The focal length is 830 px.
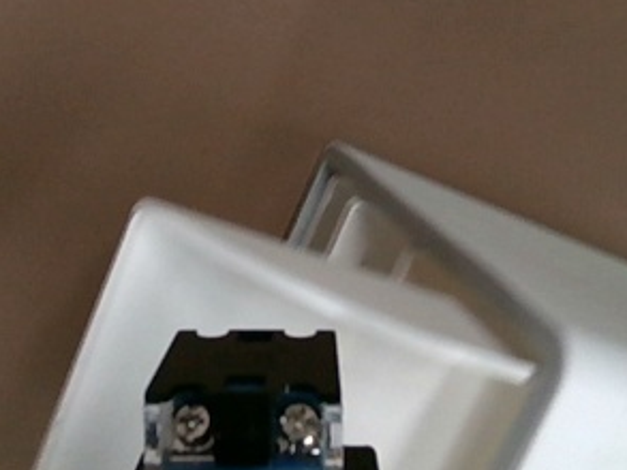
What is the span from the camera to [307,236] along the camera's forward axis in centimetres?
49.4

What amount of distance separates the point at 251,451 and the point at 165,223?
0.457 ft

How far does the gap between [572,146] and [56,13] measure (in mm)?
328

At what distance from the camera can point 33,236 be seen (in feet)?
1.551

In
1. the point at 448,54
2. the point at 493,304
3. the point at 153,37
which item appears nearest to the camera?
the point at 493,304

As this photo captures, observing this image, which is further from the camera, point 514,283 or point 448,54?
point 448,54

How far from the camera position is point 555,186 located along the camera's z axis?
0.546 metres

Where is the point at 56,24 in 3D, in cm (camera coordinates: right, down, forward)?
(-13.8, -11.3, 43.7)

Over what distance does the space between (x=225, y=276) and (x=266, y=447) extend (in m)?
0.158

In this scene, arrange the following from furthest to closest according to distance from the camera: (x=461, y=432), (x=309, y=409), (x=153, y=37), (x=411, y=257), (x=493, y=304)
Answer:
(x=153, y=37), (x=411, y=257), (x=461, y=432), (x=493, y=304), (x=309, y=409)

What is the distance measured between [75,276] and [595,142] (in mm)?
340

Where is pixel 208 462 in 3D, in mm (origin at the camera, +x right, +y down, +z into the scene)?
(-16, 34, 126)

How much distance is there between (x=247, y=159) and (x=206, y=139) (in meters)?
0.027

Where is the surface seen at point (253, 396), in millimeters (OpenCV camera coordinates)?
(-9, 24, 125)

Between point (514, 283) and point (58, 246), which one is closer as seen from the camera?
point (514, 283)

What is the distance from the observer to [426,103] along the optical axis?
50.4 centimetres

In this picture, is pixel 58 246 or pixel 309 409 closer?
pixel 309 409

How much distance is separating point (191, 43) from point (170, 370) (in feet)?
1.155

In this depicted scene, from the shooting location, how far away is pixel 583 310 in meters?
0.288

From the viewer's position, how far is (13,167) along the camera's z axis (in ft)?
1.500

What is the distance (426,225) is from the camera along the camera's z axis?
0.345m

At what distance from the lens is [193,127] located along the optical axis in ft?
1.556

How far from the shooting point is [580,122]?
0.534 m
